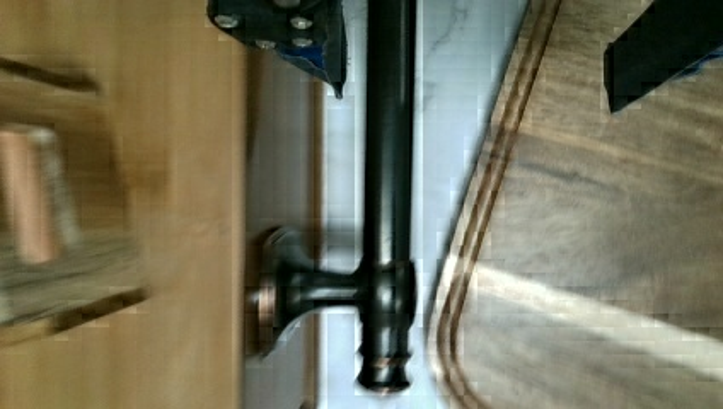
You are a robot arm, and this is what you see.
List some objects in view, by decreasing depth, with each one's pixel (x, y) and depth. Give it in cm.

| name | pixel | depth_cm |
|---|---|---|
| brown wooden board | [584, 264] | 27.3 |
| black metal handle | [382, 288] | 21.8 |

